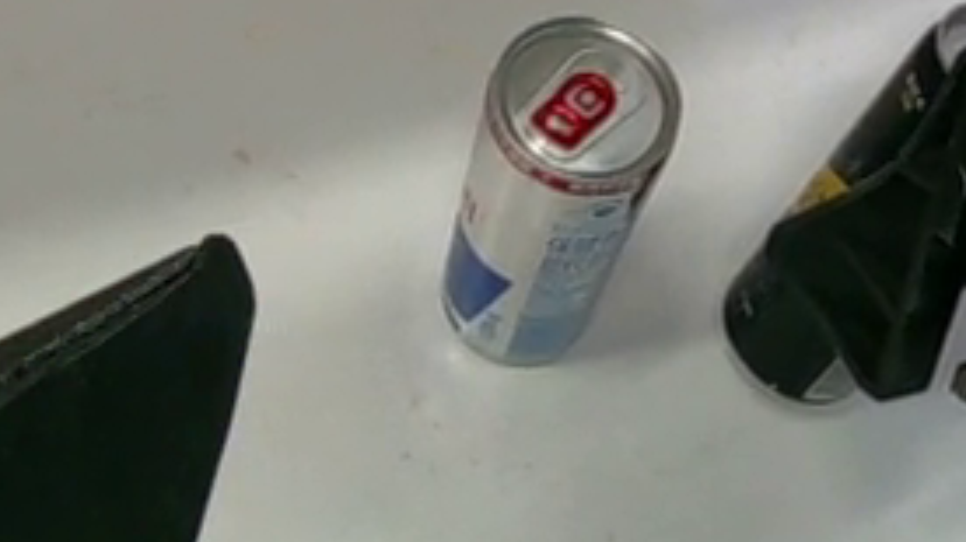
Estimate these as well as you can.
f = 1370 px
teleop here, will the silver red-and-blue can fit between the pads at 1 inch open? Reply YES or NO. NO
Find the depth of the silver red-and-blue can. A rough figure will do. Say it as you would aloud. fourteen inches
